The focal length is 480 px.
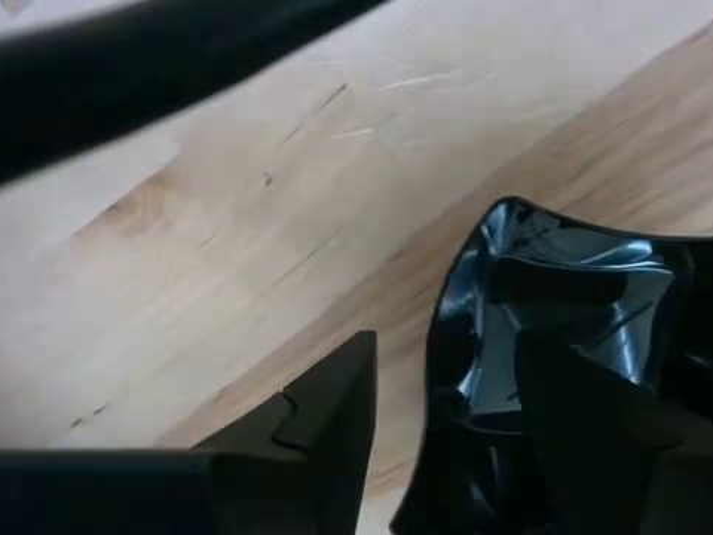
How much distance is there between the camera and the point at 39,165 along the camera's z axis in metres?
0.131

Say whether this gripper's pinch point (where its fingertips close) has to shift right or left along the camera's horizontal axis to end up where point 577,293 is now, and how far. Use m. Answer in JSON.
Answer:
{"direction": "right", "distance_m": 0.028}

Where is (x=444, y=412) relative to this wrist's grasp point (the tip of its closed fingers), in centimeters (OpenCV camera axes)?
(-0.2, 1.2, -0.3)

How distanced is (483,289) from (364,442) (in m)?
0.041

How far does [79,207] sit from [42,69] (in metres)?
0.033

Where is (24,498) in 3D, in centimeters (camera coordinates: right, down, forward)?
(-2.5, 1.7, 3.8)

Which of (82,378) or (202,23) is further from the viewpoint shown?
(82,378)

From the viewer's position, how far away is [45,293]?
14.2 centimetres

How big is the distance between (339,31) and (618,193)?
7.9 cm

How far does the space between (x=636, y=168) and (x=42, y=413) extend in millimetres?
184

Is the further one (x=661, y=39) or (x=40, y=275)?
(x=40, y=275)

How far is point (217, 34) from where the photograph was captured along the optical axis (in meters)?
0.117

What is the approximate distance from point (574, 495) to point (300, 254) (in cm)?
8.5

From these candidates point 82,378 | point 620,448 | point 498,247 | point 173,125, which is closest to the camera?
point 620,448

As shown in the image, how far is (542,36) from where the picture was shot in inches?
4.25

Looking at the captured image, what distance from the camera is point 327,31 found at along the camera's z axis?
0.371ft

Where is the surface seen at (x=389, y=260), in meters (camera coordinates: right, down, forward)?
(0.009, -0.002, 0.129)

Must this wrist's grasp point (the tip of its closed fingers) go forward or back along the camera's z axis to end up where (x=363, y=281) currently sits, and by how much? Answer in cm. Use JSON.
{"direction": "forward", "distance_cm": 2.4}

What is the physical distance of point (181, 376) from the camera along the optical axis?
14.7 centimetres

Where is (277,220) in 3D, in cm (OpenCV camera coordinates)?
(-2.0, -1.2, 12.8)

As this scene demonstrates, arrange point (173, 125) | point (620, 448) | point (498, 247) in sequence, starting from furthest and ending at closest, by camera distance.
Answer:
point (173, 125), point (498, 247), point (620, 448)

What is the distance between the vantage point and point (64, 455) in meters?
0.038

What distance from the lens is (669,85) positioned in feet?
0.354

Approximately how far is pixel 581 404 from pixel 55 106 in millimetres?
136

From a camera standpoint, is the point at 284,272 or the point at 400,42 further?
the point at 284,272

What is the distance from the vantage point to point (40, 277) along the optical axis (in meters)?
0.141

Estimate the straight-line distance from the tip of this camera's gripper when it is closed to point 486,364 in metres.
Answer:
0.008
